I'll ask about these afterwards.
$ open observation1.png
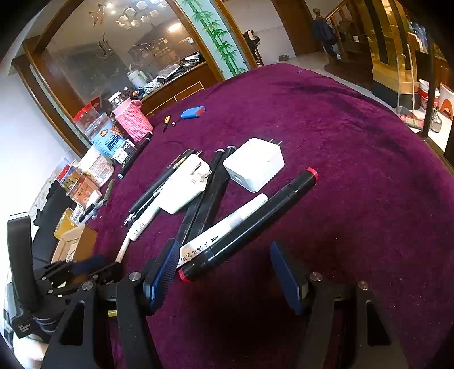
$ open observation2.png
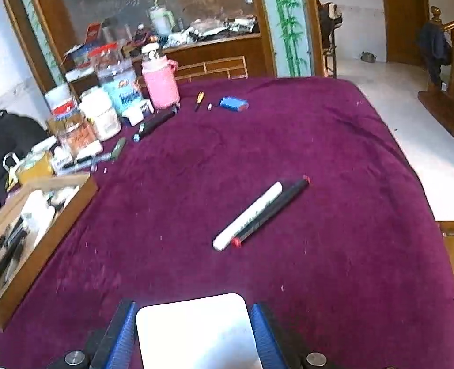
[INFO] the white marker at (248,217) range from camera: 32.3 centimetres
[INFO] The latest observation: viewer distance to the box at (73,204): 38.0 centimetres
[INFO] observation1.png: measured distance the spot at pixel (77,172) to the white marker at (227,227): 46.7 centimetres
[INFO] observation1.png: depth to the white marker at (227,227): 14.0 centimetres
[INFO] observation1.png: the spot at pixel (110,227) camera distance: 26.1 centimetres
